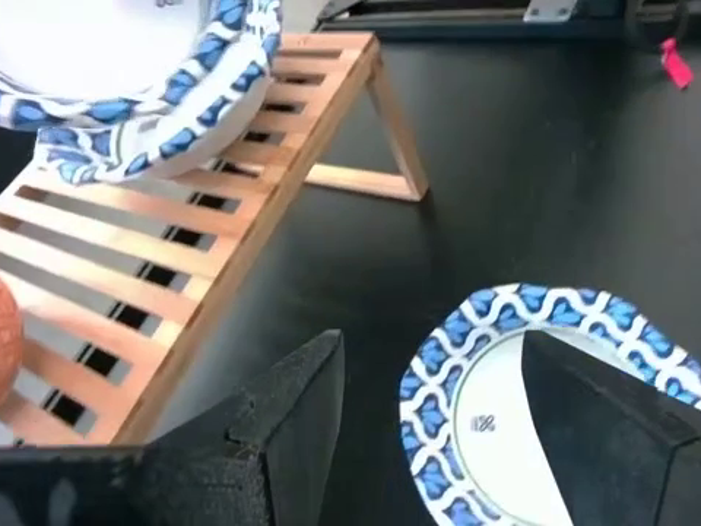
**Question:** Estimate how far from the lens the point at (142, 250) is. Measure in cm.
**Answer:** 29.4 cm.

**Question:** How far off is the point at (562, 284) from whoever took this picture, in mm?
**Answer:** 359 mm.

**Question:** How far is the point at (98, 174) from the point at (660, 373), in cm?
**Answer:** 34.9 cm.

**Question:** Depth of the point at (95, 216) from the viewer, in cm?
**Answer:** 33.7 cm.

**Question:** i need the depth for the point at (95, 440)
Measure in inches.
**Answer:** 9.2 in.

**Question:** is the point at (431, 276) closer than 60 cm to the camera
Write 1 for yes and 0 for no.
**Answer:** 1

